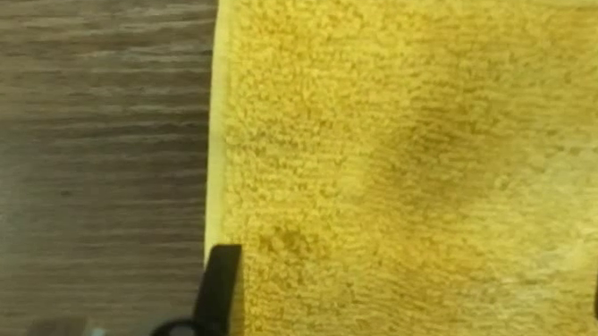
The real-world distance between the point at (148,138) and the point at (272,234) is approximately forty-eight millimetres.
The distance from the camera to the point at (560,268) is two hundred millimetres.
The point at (523,76) is at a depth of one hundred eighty-six millimetres.
The camera is separated from the point at (357,109) by one hundred ninety-two millimetres.
